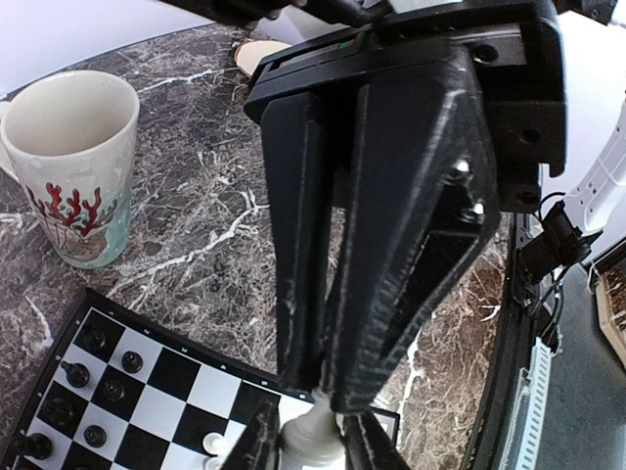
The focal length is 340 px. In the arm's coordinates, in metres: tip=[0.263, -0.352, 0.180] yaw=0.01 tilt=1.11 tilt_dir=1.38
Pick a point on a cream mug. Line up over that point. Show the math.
Cream mug: pixel (74, 165)
Going straight down, the gripper lands at: (312, 414)
Gap right in the picture ≈ -0.121 m
Gap up in the picture ≈ 0.109 m
Picture right, in the arm's axes = (cos(yaw), sin(yaw)) = (cos(0.01), sin(0.01)) = (1.000, 0.010)
Picture up, in the arm's axes = (-sin(yaw), cos(yaw)) = (-0.010, 1.000)
Move = gap right * picture right + gap up * picture up = -0.121 * (1.000, 0.010) + 0.109 * (-0.010, 1.000) = (-0.122, 0.108) m
New position = tip + move = (0.263, -0.352) + (-0.122, 0.108) = (0.141, -0.244) m
Distance to move = sqrt((-0.122)^2 + 0.108^2) = 0.163 m
Lined up to begin with (within 0.02 m)? 0.163 >= 0.02, so no
